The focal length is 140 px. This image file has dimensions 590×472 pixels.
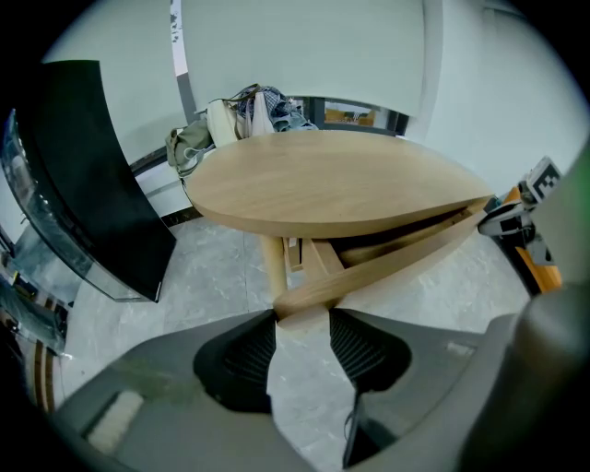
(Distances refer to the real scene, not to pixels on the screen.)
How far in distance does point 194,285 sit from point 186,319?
151 millimetres

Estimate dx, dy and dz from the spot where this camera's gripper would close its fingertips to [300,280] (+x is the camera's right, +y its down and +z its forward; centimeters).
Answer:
(0.3, 10.9, 41.1)

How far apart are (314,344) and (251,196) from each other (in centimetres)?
46.2

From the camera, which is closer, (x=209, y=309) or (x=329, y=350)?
(x=329, y=350)

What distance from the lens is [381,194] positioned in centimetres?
11.0

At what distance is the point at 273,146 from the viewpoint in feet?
0.80

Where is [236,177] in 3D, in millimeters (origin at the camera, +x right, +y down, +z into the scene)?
(-70, -70, 142)

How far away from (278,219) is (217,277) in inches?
23.20

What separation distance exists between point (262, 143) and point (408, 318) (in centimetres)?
72.7

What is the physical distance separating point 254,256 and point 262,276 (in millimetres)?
109

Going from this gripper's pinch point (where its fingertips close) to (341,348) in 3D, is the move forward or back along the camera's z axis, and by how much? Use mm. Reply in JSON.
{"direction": "back", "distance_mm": 33}

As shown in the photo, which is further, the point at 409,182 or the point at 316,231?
the point at 409,182

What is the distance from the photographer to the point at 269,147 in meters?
0.24

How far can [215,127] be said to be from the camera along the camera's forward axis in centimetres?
51.3

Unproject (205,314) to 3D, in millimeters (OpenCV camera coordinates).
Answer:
(-353, 289, 429)

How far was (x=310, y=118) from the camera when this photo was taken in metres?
0.80

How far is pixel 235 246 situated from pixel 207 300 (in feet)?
0.92

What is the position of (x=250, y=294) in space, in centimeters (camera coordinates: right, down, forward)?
(-18.3, 21.4, 49.4)

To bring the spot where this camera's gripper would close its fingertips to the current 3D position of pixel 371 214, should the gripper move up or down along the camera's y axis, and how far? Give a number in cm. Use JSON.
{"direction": "up", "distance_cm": 7.1}

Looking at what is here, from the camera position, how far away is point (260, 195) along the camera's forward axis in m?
0.11

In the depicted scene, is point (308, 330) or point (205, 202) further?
point (308, 330)

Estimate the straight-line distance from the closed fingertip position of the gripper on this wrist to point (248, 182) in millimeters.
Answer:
128

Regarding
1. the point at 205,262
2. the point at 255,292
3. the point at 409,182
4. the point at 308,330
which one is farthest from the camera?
the point at 205,262

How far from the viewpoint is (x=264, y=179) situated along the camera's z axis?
0.439 feet

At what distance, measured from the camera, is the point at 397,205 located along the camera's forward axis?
0.10 m

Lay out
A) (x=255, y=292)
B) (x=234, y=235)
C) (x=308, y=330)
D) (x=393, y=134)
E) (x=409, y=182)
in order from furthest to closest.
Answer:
(x=393, y=134)
(x=234, y=235)
(x=255, y=292)
(x=308, y=330)
(x=409, y=182)

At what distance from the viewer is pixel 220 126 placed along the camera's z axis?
514 mm
